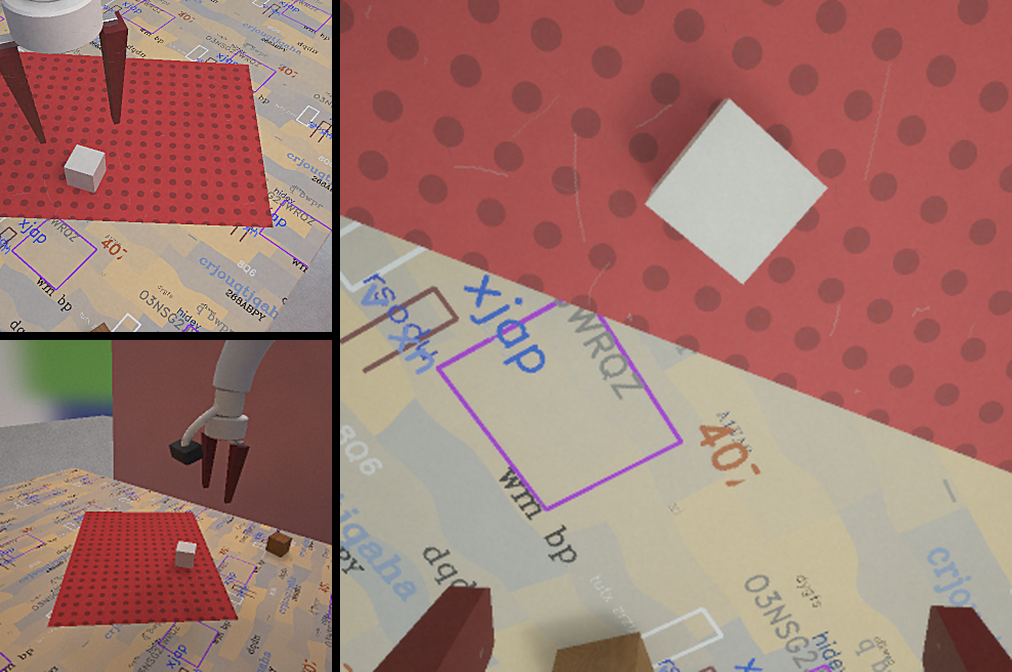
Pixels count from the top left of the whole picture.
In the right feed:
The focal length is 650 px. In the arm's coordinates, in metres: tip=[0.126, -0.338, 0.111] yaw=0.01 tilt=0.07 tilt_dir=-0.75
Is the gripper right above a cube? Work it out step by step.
Cube: pixel (734, 191)
Going straight down, the gripper lands at: (701, 316)
Gap right in the picture: about 0.007 m
Gap up in the picture: about 0.049 m
Picture right, in the arm's axes = (cos(yaw), sin(yaw)) = (cos(0.01), sin(0.01)) = (1.000, 0.010)
Picture up, in the arm's axes = (-sin(yaw), cos(yaw)) = (-0.010, 1.000)
Move = gap right * picture right + gap up * picture up = 0.007 * (1.000, 0.010) + 0.049 * (-0.010, 1.000) = (0.007, 0.049) m
Goal = tip + move = (0.126, -0.338) + (0.007, 0.049) = (0.133, -0.289) m
Distance to move = sqrt(0.007^2 + 0.049^2) = 0.049 m
Lined up (within 0.02 m)? 0.049 >= 0.02, so no
